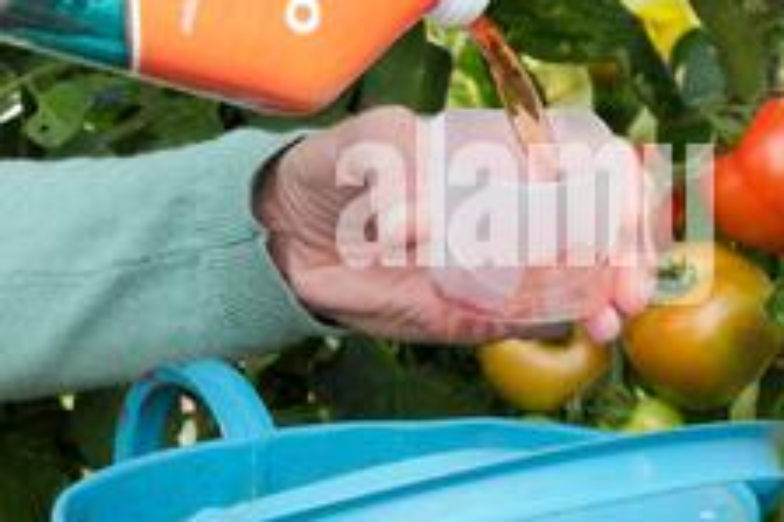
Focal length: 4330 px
1. Estimate how far from the lens the watering can rim seen at (393,520) is. Roughly is fine.
4 ft
2. At what distance from the camera does the sleeve cuff seen at (246,250) appear? Roughly is fine.
5 ft
